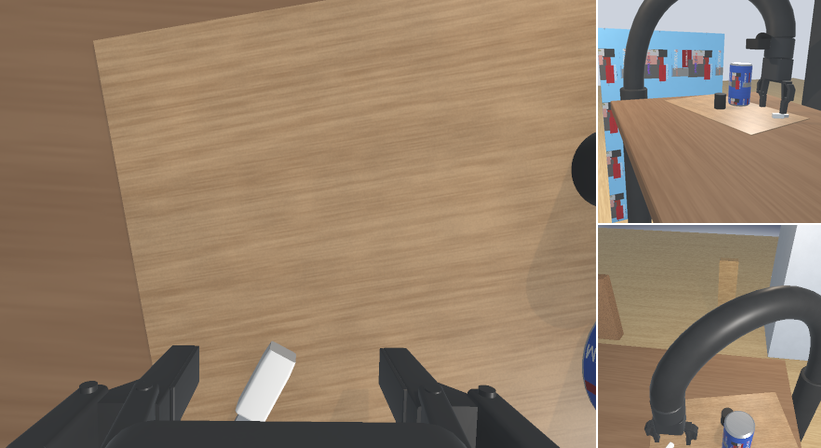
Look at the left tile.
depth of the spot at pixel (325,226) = 0.164m
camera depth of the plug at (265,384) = 0.155m
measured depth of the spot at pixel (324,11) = 0.161m
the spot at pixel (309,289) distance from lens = 0.165m
